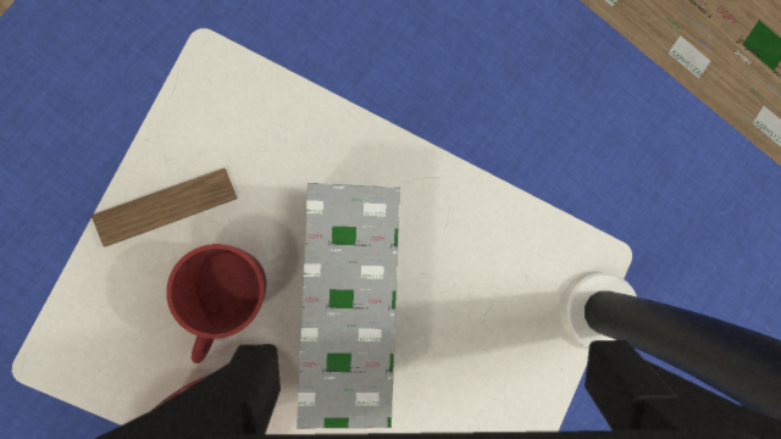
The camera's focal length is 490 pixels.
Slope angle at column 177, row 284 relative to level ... 85 deg
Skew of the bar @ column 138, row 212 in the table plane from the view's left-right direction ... 21 deg
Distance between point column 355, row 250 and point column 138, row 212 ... 25.2 cm
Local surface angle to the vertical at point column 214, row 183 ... 90 deg
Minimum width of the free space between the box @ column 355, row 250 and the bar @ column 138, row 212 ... 7.9 cm
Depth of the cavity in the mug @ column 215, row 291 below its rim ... 6.9 cm
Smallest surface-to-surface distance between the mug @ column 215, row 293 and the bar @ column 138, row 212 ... 4.5 cm
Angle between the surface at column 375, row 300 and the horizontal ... 0 deg
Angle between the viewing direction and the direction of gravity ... 8 deg
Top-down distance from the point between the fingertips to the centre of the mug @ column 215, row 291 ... 12.9 cm
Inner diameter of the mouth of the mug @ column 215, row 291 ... 7.9 cm
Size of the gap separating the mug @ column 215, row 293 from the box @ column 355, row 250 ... 3.7 cm
